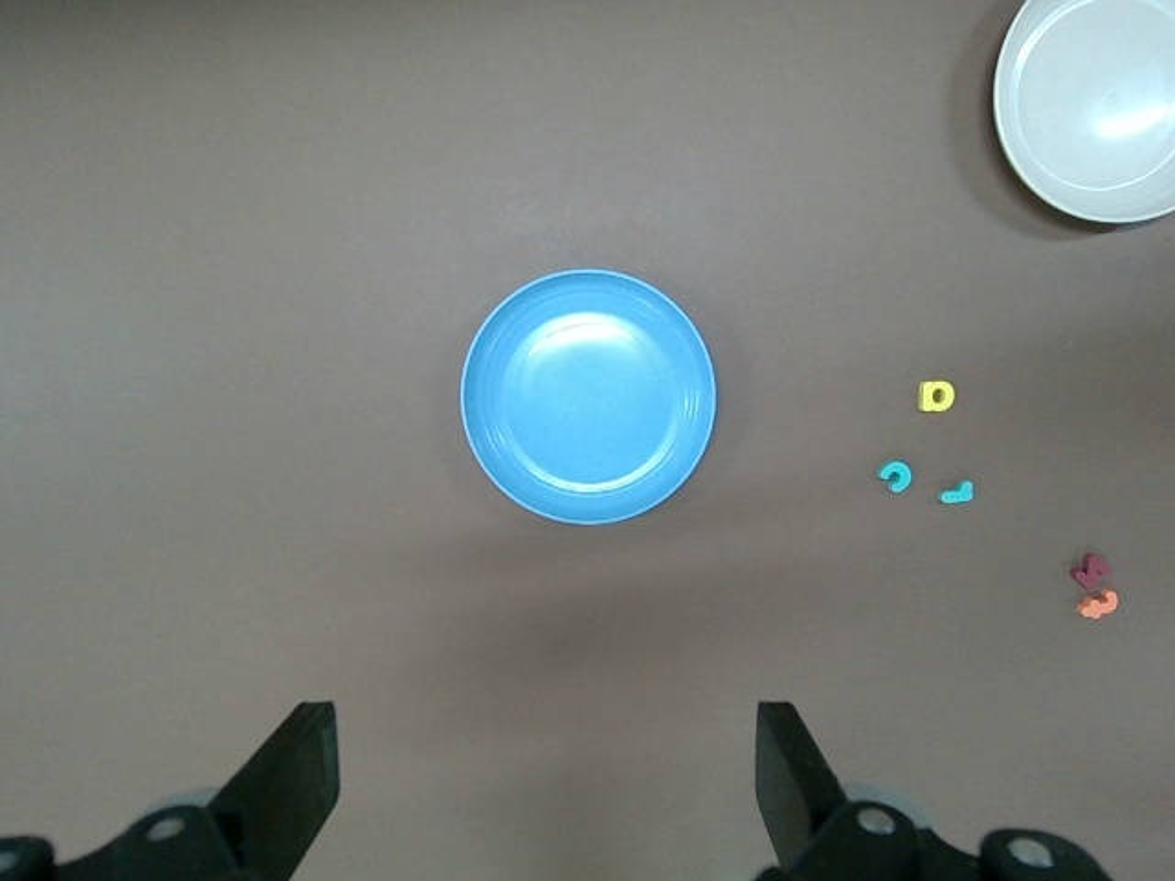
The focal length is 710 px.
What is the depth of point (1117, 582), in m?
0.59
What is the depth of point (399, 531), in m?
0.59
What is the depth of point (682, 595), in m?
0.59
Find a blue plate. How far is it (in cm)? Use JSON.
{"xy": [590, 399], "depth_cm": 56.8}
